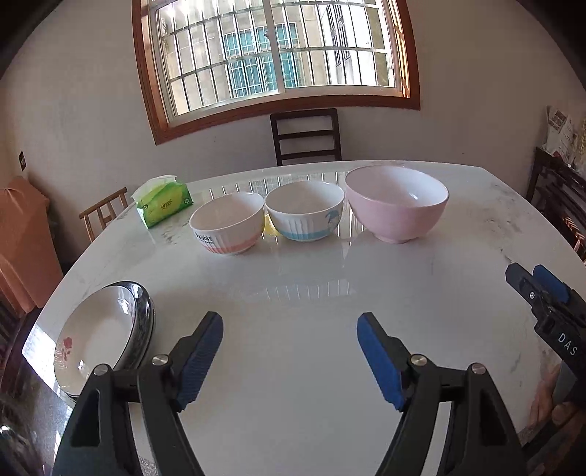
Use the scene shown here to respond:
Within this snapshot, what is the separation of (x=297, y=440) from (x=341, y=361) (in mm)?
82

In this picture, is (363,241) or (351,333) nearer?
(351,333)

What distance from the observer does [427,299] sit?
217mm

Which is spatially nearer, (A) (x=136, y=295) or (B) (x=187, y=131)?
(A) (x=136, y=295)

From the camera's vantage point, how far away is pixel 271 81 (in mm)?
1044

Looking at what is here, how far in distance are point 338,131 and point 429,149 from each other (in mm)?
590

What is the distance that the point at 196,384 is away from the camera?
0.07 meters

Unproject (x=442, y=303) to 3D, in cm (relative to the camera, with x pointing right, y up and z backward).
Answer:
(17.3, -5.7, -20.7)

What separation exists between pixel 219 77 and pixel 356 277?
4.650 feet

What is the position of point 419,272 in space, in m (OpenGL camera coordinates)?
(0.164, -0.024, -0.251)

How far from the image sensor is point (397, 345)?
8.1 centimetres

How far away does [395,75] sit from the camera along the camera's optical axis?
0.90m

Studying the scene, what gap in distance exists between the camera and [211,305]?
0.26m

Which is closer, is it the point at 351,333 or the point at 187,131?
the point at 351,333

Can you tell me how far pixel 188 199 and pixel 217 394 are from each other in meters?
0.47

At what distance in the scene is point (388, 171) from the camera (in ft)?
1.07

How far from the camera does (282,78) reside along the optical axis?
96.8 centimetres
